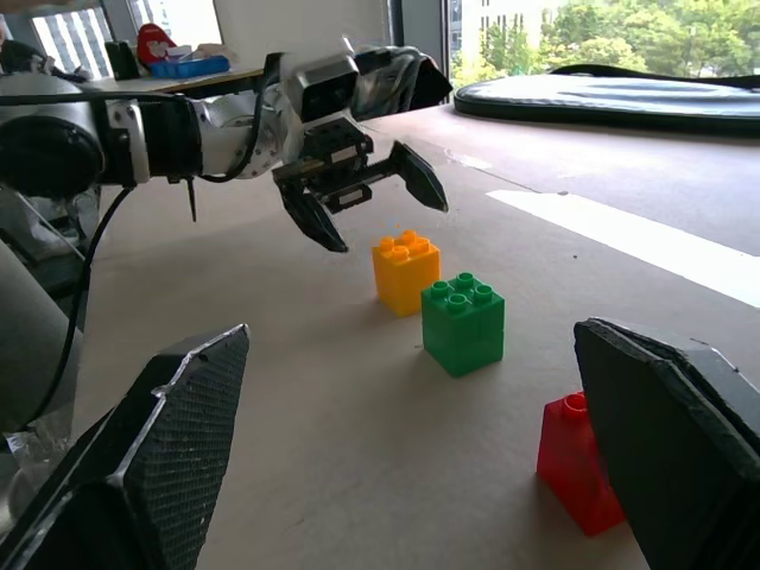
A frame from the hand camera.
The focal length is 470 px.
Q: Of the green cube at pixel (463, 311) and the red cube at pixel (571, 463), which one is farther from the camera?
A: green cube
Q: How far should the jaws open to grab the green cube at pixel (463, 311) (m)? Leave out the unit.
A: 0.042
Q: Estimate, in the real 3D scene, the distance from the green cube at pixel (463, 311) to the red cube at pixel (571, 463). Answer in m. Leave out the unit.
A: 0.087
